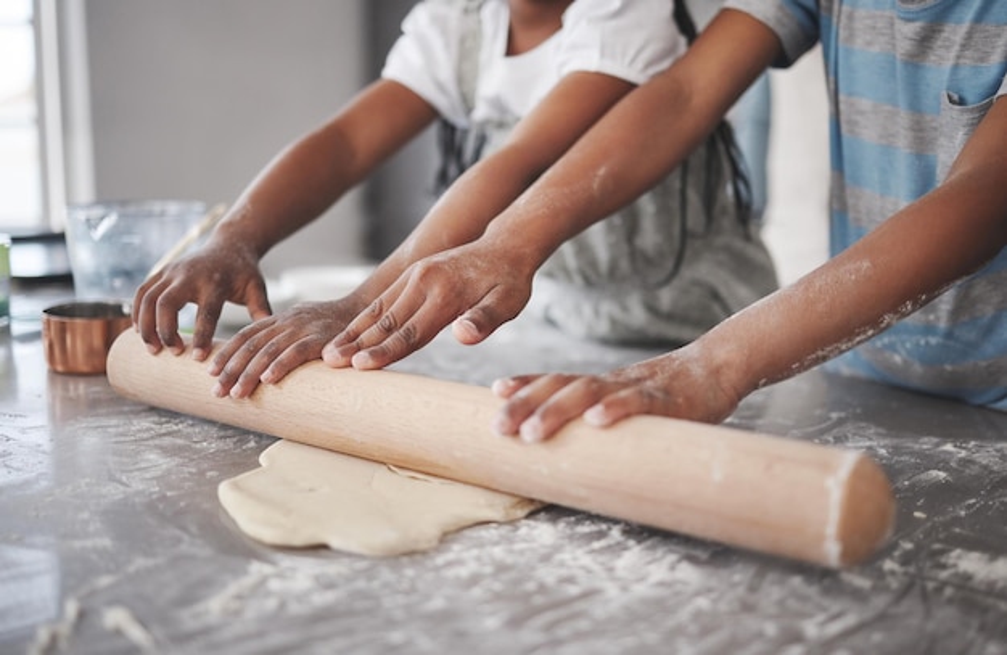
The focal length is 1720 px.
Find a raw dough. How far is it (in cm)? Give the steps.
Position in the image: (356, 502)
Endpoints: (217, 493), (539, 506)
Span in pixels = √((539 − 217)² + (506 − 493)²) = 322 px
Actual span ≈ 17.2 cm
Depth = focal length × actual span / span in pixels = 1720 × 17.2 / 322 = 91.9 cm
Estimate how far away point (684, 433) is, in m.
0.862
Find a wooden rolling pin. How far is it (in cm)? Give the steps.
Position in the image: (558, 465)
Endpoints: (108, 369), (887, 517)
Span in pixels = √((887 − 108)² + (517 − 369)²) = 793 px
Actual span ≈ 40.3 cm
Depth = focal length × actual span / span in pixels = 1720 × 40.3 / 793 = 87.4 cm
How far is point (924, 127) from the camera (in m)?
1.107
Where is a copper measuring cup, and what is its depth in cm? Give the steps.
Position in the image: (82, 335)
Endpoints: (45, 356), (127, 308)
Span in pixels = √((127 − 45)² + (356 − 308)²) = 95 px
Actual span ≈ 6.7 cm
Depth = focal length × actual span / span in pixels = 1720 × 6.7 / 95 = 121.3 cm
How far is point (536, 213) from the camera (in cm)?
106.6
